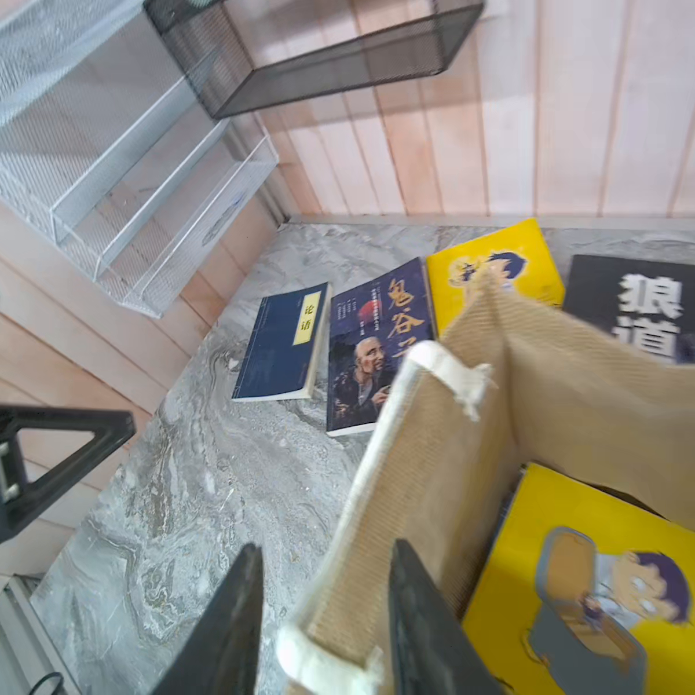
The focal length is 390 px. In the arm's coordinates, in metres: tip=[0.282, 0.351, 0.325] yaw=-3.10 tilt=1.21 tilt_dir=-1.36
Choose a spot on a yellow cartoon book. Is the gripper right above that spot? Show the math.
Yellow cartoon book: at (615, 604)
Going straight down, the gripper lands at: (487, 655)
Gap right in the image: about 0.091 m
Gap up in the image: about 0.024 m
Image right, in the arm's axes = (cos(yaw), sin(yaw)) = (cos(-3.10), sin(-3.10)) = (-0.999, -0.042)
Image up, in the arm's axes = (-sin(yaw), cos(yaw)) = (0.042, -0.999)
Move = gap right * image right + gap up * image up = 0.091 * (-0.999, -0.042) + 0.024 * (0.042, -0.999) = (-0.090, -0.028) m
New position = tip + move = (0.282, 0.351) + (-0.090, -0.028) = (0.192, 0.323) m
Distance to move = sqrt((-0.090)^2 + (-0.028)^2) = 0.094 m
Lined up (within 0.02 m)? 0.094 >= 0.02, so no
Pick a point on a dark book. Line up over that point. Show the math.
Dark book: at (646, 300)
Going straight down, the gripper lands at: (487, 655)
Gap right in the image: about 0.216 m
Gap up in the image: about 0.259 m
Image right, in the arm's axes = (cos(yaw), sin(yaw)) = (cos(-3.10), sin(-3.10)) = (-0.999, -0.042)
Image up, in the arm's axes = (-sin(yaw), cos(yaw)) = (0.042, -0.999)
Move = gap right * image right + gap up * image up = 0.216 * (-0.999, -0.042) + 0.259 * (0.042, -0.999) = (-0.205, -0.268) m
New position = tip + move = (0.282, 0.351) + (-0.205, -0.268) = (0.077, 0.083) m
Distance to move = sqrt((-0.205)^2 + (-0.268)^2) = 0.337 m
Lined up before moving (within 0.02 m)? 0.337 >= 0.02, so no
